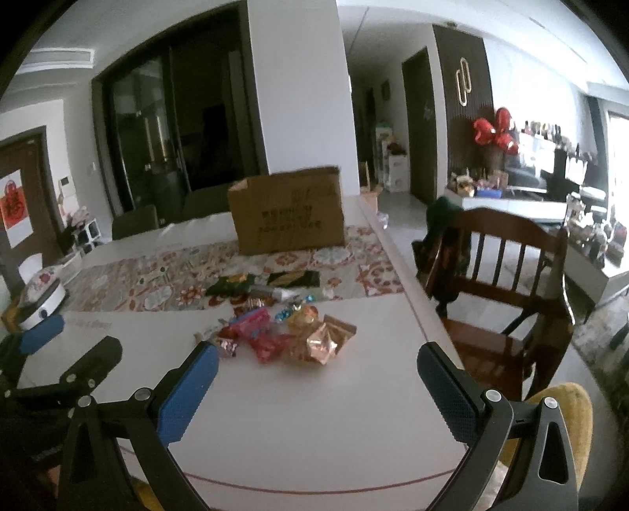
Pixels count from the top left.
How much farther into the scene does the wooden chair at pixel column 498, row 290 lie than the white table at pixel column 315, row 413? It's 252 millimeters farther away.
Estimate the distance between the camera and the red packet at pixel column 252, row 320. That's 306 millimeters.
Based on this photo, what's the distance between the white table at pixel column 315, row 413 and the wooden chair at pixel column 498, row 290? The distance is about 509 millimeters.
